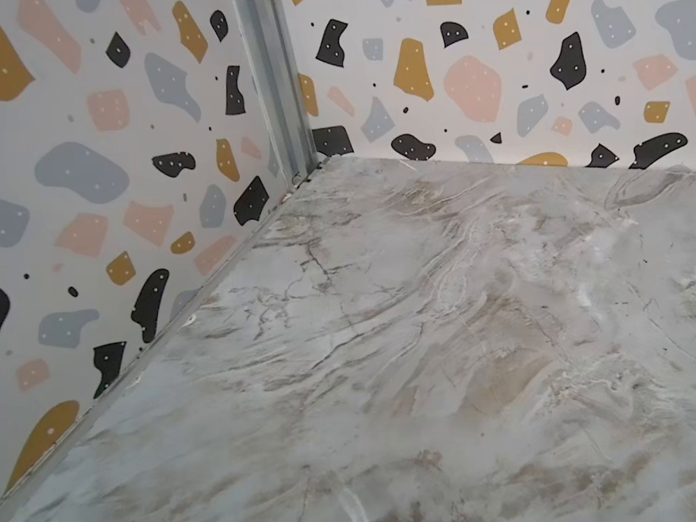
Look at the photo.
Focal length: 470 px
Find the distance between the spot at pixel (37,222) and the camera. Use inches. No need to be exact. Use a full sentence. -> The estimated depth of the spot at pixel (37,222) from the camera is 13 in.
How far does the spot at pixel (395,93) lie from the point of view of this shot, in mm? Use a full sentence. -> Relative to the camera, the spot at pixel (395,93) sits at a depth of 499 mm.
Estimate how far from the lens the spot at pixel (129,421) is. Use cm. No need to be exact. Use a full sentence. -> Looking through the camera, the spot at pixel (129,421) is about 29 cm away.
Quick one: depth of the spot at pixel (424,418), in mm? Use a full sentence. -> The camera is separated from the spot at pixel (424,418) by 239 mm.
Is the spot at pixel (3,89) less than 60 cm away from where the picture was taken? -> yes
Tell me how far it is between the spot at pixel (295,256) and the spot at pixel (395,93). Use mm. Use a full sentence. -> The distance of the spot at pixel (295,256) from the spot at pixel (395,93) is about 215 mm.
